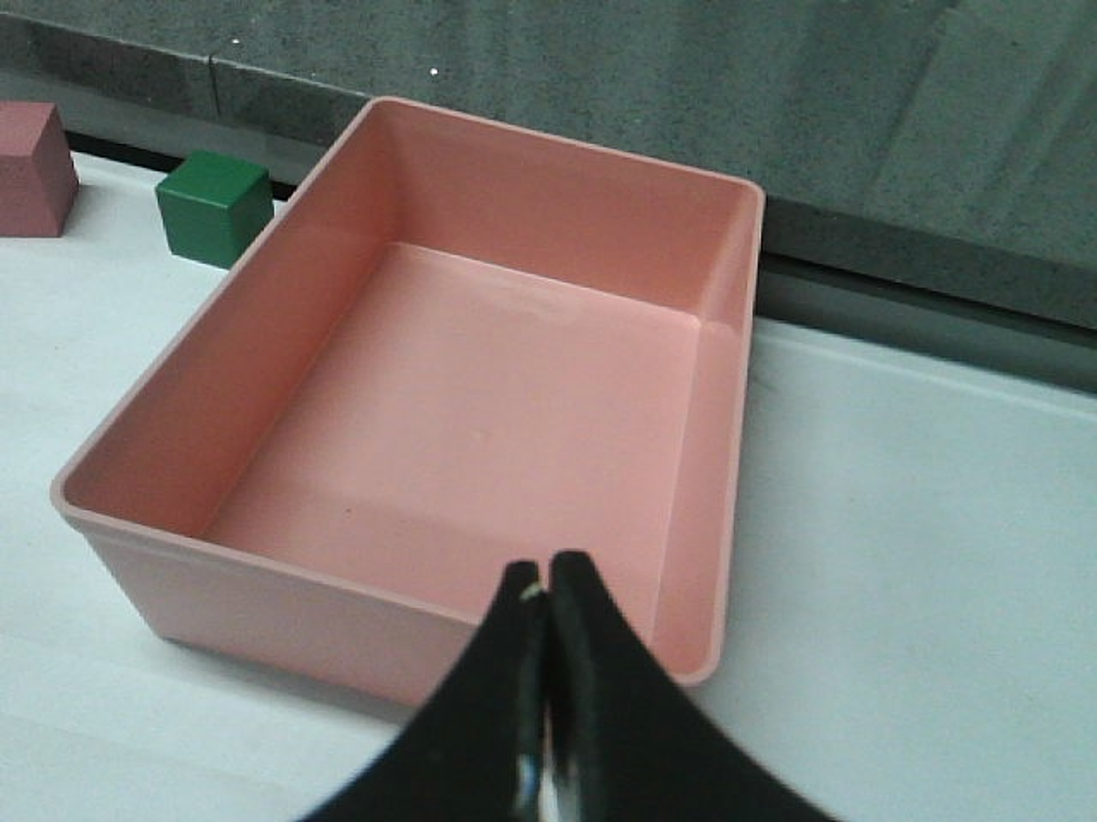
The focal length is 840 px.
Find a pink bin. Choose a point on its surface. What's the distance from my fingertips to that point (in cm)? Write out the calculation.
Where the fingertips would meet: pixel (559, 621), depth ≈ 11.7 cm
Pink bin: pixel (467, 367), depth ≈ 48.8 cm
Forward = object depth − fingertip depth = 48.8 − 11.7 = 37.1 cm
Right of the fingertips ≈ -5.2 cm
Down from the fingertips ≈ -4.7 cm
Distance = √(forward² + right² + down²) = √(37.1² + (-5.2)² + (-4.7)²) = 37.8 cm
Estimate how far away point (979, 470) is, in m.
0.489
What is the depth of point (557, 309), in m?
0.536
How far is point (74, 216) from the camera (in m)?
0.537
